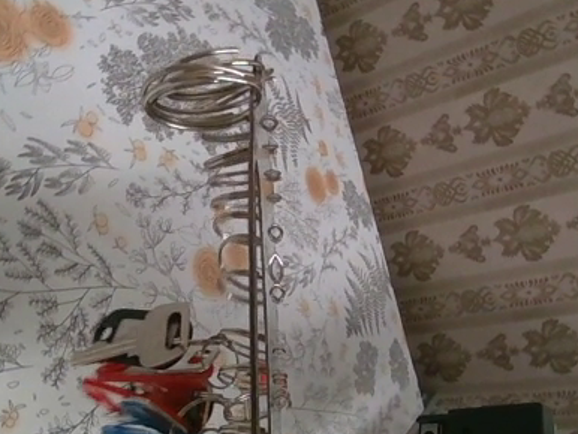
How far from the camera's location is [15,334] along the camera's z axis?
0.293m

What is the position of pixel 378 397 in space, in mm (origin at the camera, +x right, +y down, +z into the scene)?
(98, 199, 641)

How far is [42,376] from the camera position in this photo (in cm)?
30.0

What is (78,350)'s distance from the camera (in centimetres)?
32.4

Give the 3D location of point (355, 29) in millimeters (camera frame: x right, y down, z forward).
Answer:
(85, -244, 786)

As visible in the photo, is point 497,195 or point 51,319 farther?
point 497,195

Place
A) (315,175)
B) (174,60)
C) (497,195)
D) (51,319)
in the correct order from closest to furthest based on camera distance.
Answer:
(51,319) → (174,60) → (315,175) → (497,195)

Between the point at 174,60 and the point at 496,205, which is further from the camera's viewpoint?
the point at 496,205

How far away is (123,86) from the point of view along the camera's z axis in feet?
1.349

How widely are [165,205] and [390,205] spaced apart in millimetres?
434

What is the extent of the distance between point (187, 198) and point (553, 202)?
459mm

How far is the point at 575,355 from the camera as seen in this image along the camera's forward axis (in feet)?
2.318

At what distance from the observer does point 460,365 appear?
30.44 inches

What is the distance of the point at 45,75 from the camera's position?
353 millimetres

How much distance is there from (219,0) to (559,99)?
0.396 metres

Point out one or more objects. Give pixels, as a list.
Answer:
- keys (143,379)

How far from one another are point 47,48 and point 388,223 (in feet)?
1.746

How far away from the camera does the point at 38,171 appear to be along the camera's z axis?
1.087 ft
